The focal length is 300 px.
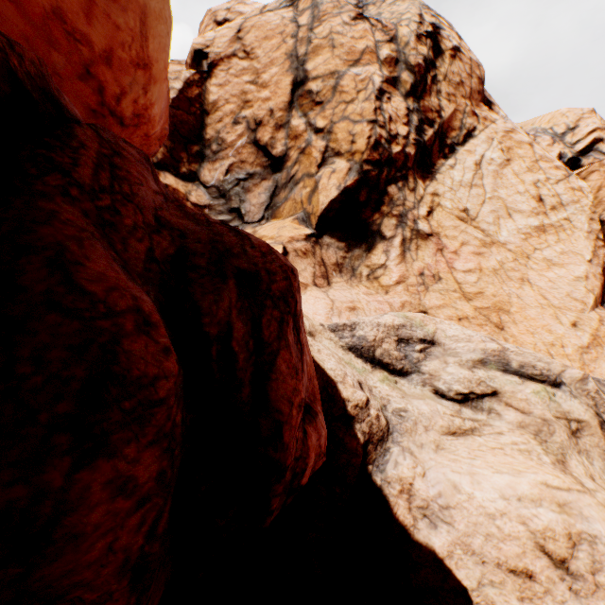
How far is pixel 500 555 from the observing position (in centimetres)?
430

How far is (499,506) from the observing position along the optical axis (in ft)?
15.0

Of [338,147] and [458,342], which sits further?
[338,147]

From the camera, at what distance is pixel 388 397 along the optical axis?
647cm

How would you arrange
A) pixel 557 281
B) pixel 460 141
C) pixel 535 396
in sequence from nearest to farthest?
pixel 535 396 → pixel 557 281 → pixel 460 141

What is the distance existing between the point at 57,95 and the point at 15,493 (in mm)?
3556

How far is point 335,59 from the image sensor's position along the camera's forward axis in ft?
50.3

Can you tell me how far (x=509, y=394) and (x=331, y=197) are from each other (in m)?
10.3

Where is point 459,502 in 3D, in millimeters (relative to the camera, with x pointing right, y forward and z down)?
(2520, 4844, 3201)

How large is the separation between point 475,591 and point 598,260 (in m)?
17.1

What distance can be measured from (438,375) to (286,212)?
423 inches

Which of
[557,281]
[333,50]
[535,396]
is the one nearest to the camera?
[535,396]

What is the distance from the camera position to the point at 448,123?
1709 centimetres

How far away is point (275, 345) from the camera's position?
2.84 metres

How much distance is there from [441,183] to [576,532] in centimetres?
1534

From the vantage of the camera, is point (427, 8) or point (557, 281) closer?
point (557, 281)

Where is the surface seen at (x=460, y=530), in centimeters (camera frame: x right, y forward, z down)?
(246, 470, 354)

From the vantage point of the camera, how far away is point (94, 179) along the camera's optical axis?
2172mm

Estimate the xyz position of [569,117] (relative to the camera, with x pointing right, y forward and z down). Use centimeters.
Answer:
(1881, 2131, -1302)

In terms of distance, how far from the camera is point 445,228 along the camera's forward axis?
14359 mm

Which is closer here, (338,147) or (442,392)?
(442,392)

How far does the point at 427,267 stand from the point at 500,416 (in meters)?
8.37

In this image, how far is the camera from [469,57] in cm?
1806
